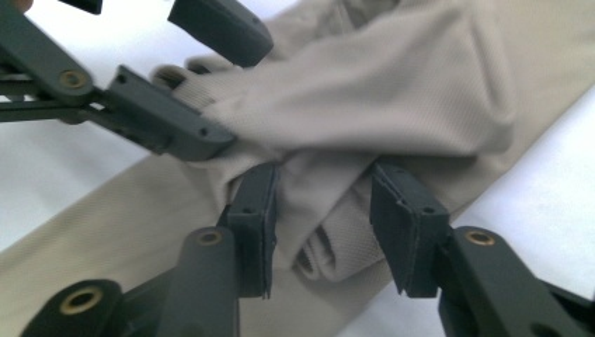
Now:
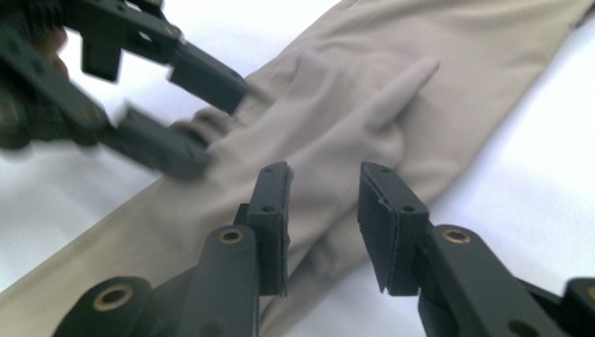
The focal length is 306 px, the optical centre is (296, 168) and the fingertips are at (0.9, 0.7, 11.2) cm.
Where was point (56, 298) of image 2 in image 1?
[39, 280]
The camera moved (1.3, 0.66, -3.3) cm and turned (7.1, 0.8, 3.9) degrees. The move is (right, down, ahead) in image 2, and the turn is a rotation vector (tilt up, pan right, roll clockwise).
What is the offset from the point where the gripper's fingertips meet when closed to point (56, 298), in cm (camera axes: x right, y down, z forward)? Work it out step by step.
Match in image 1: (39, 280)
Lens distortion: small
Without the rotation = (39, 280) rotated by (-7.1, -0.8, -3.9) degrees = (26, 346)
Disparity in y = 346 - 298 = 48 px
Pixels from centre = 346 - 168 = 178 px
Depth = (focal length * move down - pixels from centre * move ahead) / disparity = (306 * 0.66 - 178 * (-3.3)) / 48 = (201.96 - (-587.4)) / 48 = 789.36 / 48 = 16.4 cm
Right of the camera ≈ -13.0 cm
Down from the camera ≈ 7.1 cm
From the fingertips = (right, down, depth) - fingertips = (-13.0, 7.1, 16.4) - (0.9, 0.7, 11.2) = (-13.9, 6.4, 5.2) cm
Would the fingertips close on that exact spot? no
